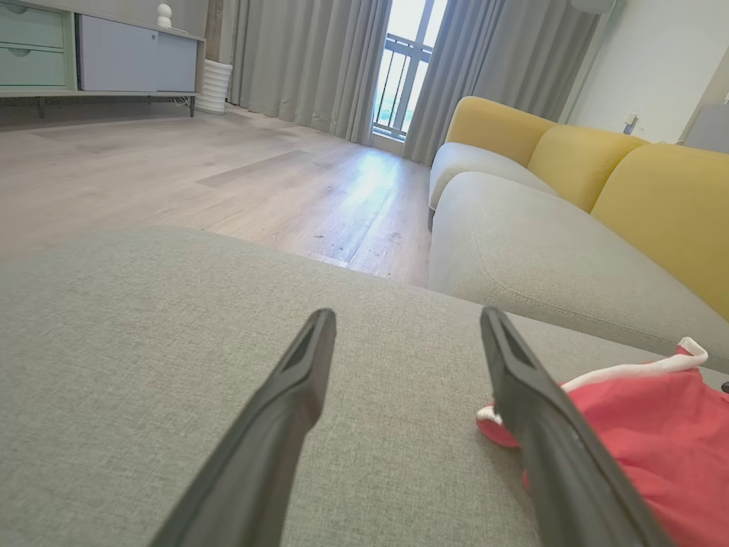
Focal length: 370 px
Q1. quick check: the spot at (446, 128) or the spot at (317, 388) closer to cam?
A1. The spot at (317, 388).

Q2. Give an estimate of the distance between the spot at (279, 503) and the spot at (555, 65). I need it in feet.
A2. 12.6ft.

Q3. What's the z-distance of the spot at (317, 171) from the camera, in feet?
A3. 7.3ft.

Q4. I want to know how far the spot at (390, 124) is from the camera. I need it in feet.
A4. 11.9ft.

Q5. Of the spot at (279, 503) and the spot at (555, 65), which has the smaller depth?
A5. The spot at (279, 503).

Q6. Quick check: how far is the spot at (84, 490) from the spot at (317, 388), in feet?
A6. 0.5ft.

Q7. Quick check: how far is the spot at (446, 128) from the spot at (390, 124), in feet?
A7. 1.9ft.

